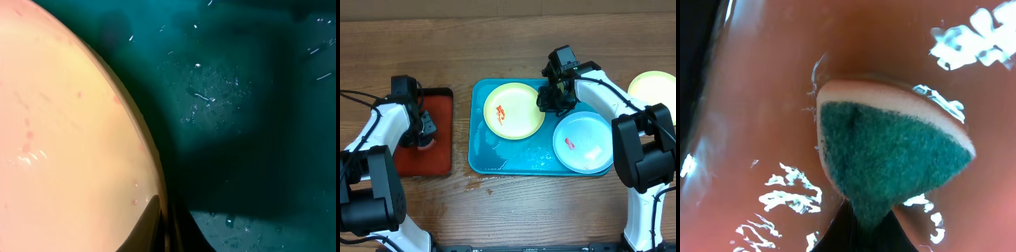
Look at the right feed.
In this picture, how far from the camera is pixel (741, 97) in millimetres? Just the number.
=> 93
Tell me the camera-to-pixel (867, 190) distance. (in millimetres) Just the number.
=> 68
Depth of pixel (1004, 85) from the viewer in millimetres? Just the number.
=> 80
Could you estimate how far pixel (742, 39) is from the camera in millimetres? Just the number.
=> 86
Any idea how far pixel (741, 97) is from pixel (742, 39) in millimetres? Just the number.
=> 22
